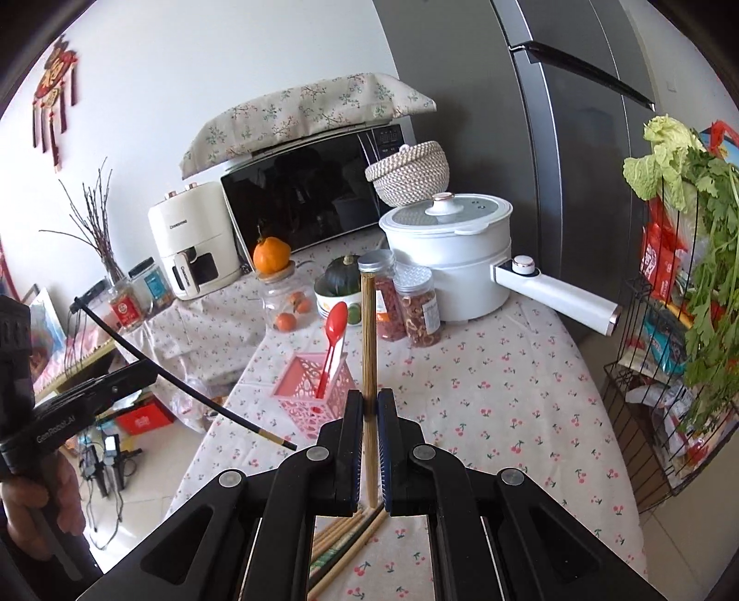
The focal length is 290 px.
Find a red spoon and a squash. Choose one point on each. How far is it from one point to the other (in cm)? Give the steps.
Red spoon: at (337, 320), depth ≈ 31.6 cm
Squash: at (270, 255), depth ≈ 51.7 cm
Difference across the image ≈ 20.4 cm
Depth difference = 51.7 − 31.6 = 20.1 cm
Total distance = √(difference across the image² + depth difference²) = √(20.4² + 20.1²) = 28.6 cm
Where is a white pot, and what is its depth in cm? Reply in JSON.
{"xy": [455, 234], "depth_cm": 37.0}
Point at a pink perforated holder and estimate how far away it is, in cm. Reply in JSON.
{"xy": [296, 387], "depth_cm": 34.6}
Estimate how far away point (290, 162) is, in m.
0.55
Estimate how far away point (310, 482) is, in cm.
6.6
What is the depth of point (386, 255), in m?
0.42
